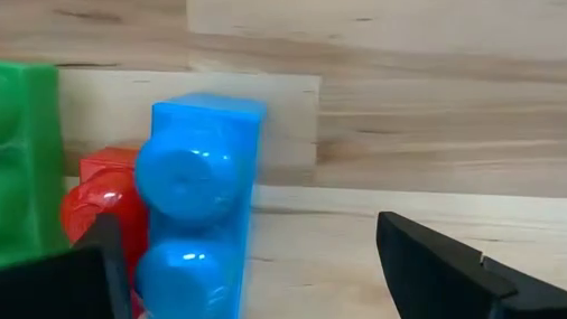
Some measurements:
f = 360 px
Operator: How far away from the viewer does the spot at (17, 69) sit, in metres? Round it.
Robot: The camera is 0.12 m from the spot at (17, 69).
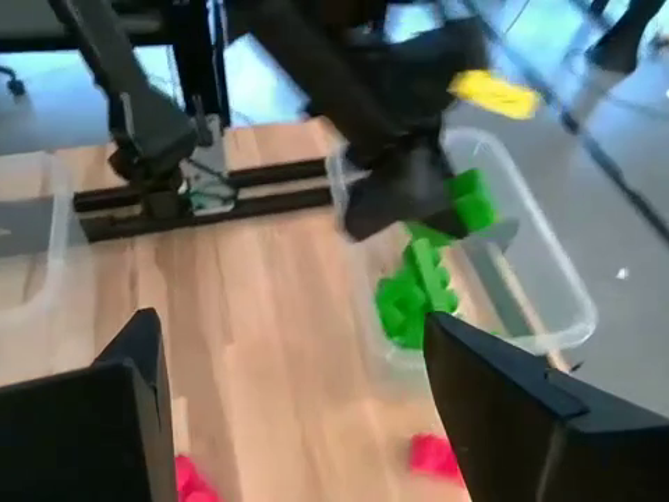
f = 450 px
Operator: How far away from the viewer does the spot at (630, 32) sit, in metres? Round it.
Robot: The camera is 2.32 m from the spot at (630, 32).
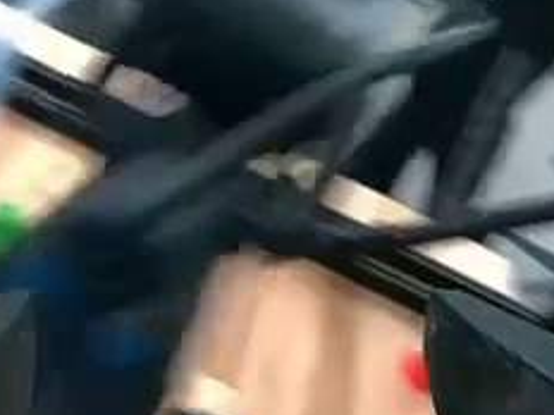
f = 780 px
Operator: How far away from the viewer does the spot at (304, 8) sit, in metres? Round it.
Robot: The camera is 0.23 m from the spot at (304, 8).
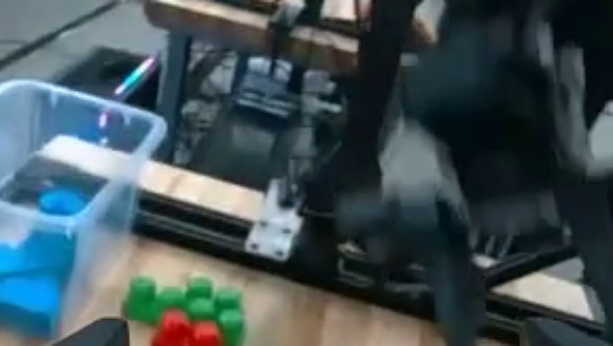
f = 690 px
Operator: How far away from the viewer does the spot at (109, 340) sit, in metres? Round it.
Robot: The camera is 0.09 m from the spot at (109, 340).
